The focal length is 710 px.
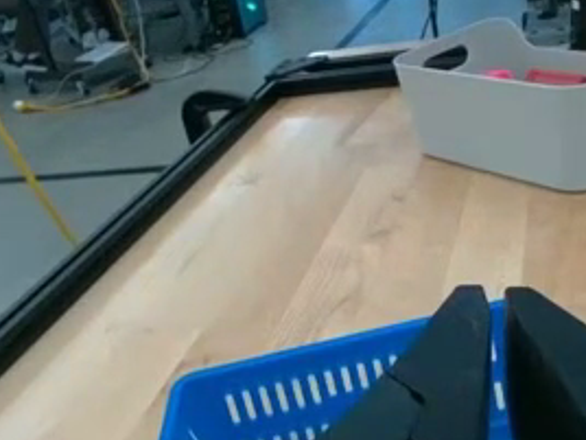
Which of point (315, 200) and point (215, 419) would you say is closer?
point (215, 419)

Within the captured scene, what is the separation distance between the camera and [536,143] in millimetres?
478

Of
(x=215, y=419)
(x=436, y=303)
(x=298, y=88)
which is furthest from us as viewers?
(x=298, y=88)

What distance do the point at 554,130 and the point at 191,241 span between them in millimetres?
282

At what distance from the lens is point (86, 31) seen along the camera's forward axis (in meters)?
4.438

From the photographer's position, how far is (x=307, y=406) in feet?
1.036

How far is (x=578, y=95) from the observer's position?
435 mm

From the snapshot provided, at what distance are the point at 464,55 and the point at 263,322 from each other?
0.348 m

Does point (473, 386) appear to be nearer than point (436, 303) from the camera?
Yes

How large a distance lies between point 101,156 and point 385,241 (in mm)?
3000

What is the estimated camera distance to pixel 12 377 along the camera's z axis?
0.460 meters

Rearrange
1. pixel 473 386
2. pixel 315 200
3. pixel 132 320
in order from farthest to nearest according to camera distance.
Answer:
pixel 315 200
pixel 132 320
pixel 473 386

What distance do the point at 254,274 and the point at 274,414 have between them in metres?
0.183

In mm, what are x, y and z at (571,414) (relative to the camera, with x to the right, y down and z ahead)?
(28, 20, 68)

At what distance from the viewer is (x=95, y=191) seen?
296.9 cm

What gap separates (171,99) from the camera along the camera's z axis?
3.897 metres

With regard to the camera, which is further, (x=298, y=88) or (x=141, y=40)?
(x=141, y=40)

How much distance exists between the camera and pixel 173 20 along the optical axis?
15.173 feet

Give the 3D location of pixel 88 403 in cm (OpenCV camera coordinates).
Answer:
(-10.8, 10.0, 41.8)

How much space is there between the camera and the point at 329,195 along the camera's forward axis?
1.880 ft

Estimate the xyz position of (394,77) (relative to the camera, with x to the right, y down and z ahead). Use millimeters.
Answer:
(113, -158, 773)

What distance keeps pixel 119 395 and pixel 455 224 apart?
23.6cm
